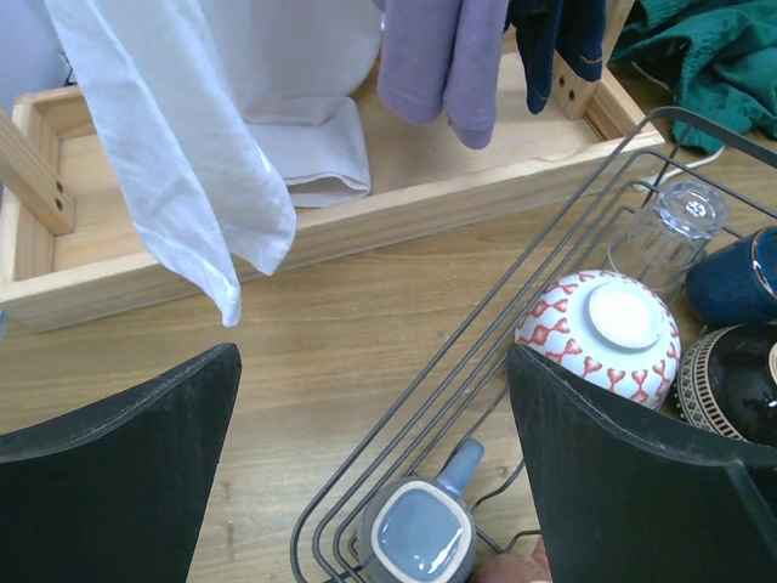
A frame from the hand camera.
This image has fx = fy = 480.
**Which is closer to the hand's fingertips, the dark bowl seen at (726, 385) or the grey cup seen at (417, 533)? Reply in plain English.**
The grey cup is the closer one.

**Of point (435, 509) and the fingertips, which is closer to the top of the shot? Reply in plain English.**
The fingertips are nearer the top of the shot than point (435, 509).

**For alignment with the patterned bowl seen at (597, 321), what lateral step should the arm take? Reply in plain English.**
0.140 m to the right, more or less.

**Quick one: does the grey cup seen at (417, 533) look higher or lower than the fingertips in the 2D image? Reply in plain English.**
In the 2D image, the grey cup seen at (417, 533) appears lower than the fingertips.

